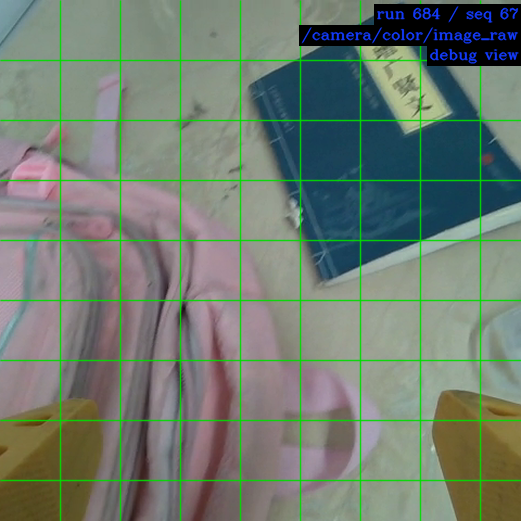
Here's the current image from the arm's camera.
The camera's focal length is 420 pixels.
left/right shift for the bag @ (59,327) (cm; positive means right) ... -10.0
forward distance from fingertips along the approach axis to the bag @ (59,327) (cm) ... 10.1
